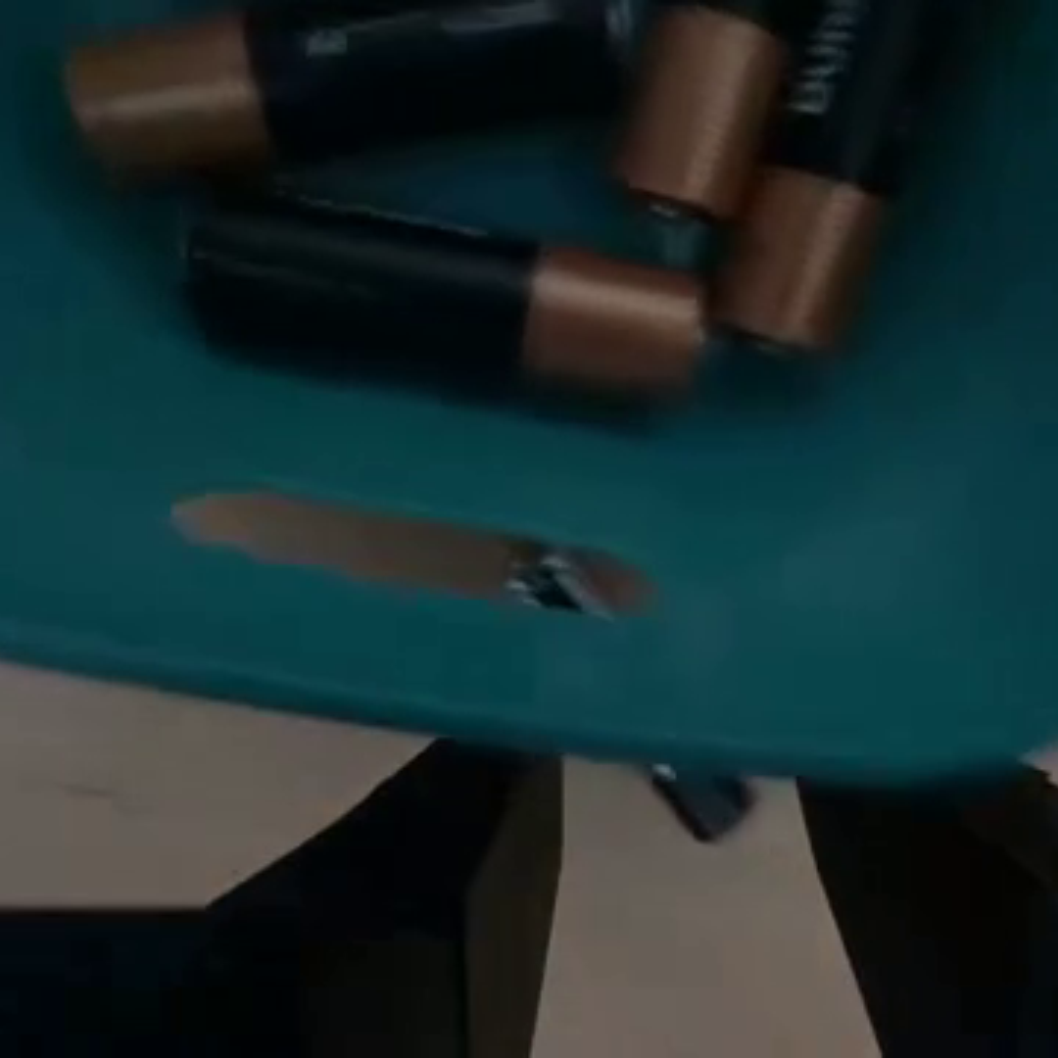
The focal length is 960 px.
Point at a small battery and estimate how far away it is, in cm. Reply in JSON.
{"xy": [806, 230], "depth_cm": 8.9}
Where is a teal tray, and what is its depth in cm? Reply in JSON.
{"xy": [956, 539], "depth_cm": 7.5}
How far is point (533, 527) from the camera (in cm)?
10.2
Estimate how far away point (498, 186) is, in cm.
9.8
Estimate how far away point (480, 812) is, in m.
0.070
